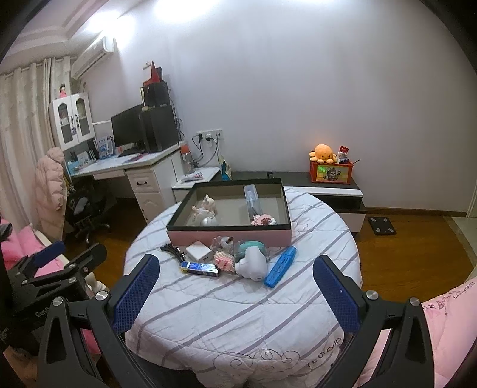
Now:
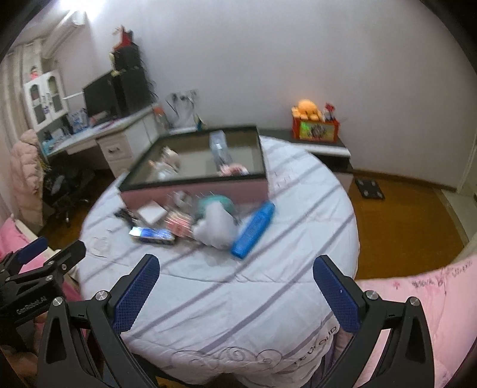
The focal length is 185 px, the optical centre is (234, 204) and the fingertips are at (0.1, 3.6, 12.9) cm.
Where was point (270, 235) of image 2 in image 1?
[292, 271]
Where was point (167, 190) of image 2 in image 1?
[211, 234]
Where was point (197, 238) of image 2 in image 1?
[238, 272]
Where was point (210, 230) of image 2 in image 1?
[249, 267]
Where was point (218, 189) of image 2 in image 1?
[252, 235]
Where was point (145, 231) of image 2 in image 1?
[192, 265]
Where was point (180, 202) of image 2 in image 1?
[225, 245]
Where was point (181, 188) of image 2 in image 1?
[222, 233]
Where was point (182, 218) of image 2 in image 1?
[226, 256]
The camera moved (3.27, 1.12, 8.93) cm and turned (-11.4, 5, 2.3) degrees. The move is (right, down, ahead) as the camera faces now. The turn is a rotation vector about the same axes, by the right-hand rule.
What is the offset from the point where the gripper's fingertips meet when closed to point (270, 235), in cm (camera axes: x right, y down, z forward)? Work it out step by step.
Match in image 1: (292, 271)
Lens distortion: small
Without the rotation = (292, 271) rotated by (11.4, -5, -2.3) degrees = (274, 229)
Disparity in y = 229 - 235 = -6 px, too small to triangulate
Depth by eye ~ 25.6 cm
Right of the camera = (x - centre x) * depth / focal length = (270 - 234) * 25.6 / 185 = 5.0 cm
Down from the camera = (y - centre y) * depth / focal length = (235 - 204) * 25.6 / 185 = 4.3 cm
Offset = (right, down, depth) - fingertips = (5.0, 4.3, 25.6) - (0.1, 3.6, 12.9) = (4.9, 0.7, 12.7) cm
Between the fingers? no
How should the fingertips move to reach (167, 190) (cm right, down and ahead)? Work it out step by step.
Match in image 1: (211, 234)
Lens distortion: too large to triangulate
Depth by eye ~ 29.7 cm
Right of the camera ~ -11.3 cm
Down from the camera ~ -2.4 cm
Offset = (right, down, depth) - fingertips = (-11.3, -2.4, 29.7) - (0.1, 3.6, 12.9) = (-11.4, -6.0, 16.8) cm
Between the fingers? no
